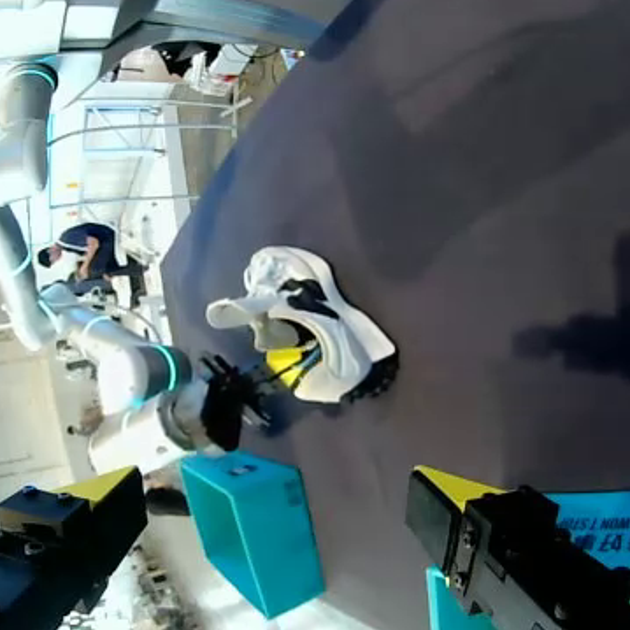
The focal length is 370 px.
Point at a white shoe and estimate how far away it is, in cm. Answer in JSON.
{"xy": [299, 313], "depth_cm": 44.2}
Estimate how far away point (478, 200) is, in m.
0.30
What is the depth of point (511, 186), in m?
0.27
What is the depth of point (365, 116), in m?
0.40
